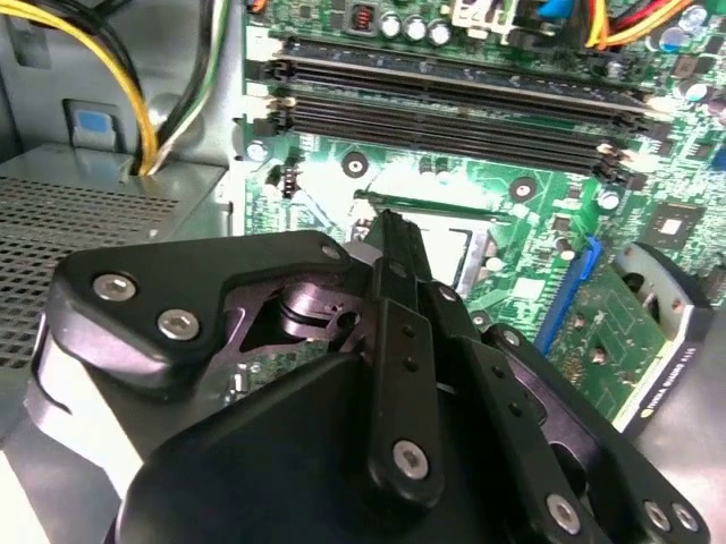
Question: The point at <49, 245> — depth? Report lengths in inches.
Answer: around 6 in

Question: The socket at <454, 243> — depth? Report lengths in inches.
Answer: around 8 in

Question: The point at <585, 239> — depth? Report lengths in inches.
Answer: around 8 in

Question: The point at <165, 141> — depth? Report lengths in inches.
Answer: around 7 in

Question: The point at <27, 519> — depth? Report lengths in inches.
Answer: around 4 in

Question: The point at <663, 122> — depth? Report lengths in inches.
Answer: around 6 in

